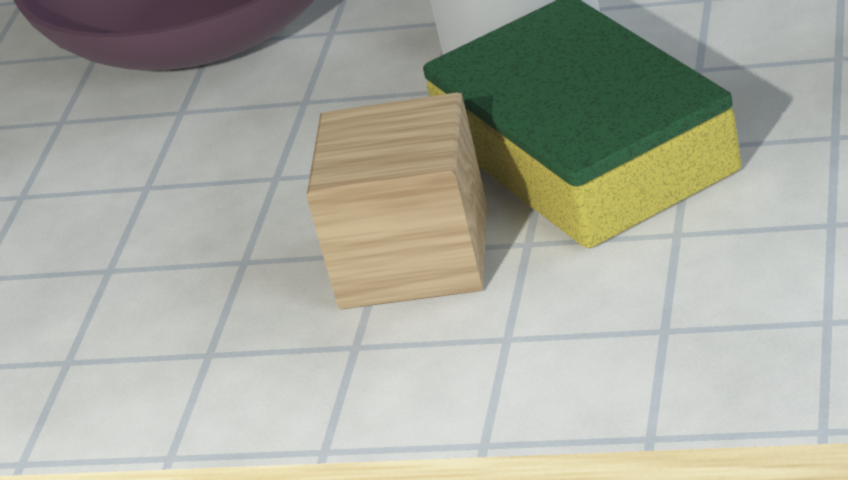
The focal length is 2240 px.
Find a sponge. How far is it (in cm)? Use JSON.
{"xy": [588, 119], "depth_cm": 80.4}
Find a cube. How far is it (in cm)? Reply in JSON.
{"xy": [398, 201], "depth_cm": 76.9}
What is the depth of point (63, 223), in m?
0.883
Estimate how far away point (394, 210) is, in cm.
77.1
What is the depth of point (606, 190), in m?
0.787
